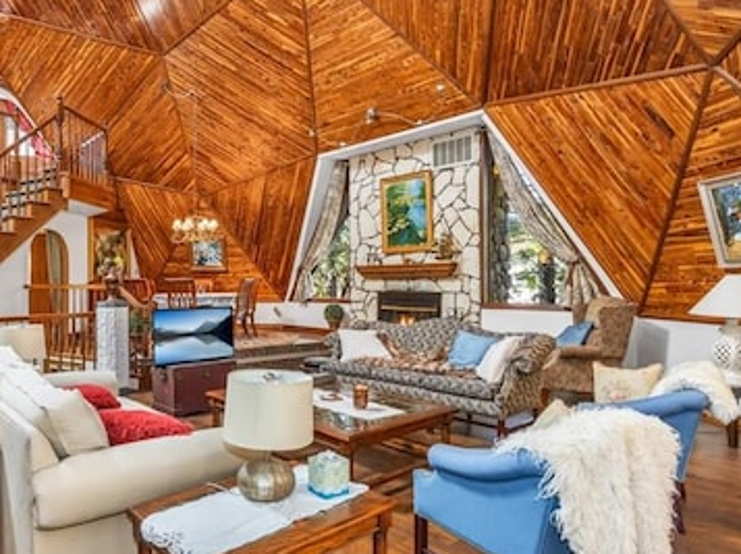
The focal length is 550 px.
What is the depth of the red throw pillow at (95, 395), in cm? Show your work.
Edges: (70, 389), (120, 407)
Real size ≈ 31.0 cm
Size in pixels = √((120 - 70)² + (407 - 389)²) = 53 px
Depth = focal length · real size / size in pixels = 550 · 31.0 / 53 = 321.7 cm
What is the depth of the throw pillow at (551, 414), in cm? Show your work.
Edges: (535, 428), (563, 399)
Real size ≈ 16.5 cm
Size in pixels = √((563 - 535)² + (428 - 399)²) = 40 px
Depth = focal length · real size / size in pixels = 550 · 16.5 / 40 = 226.9 cm
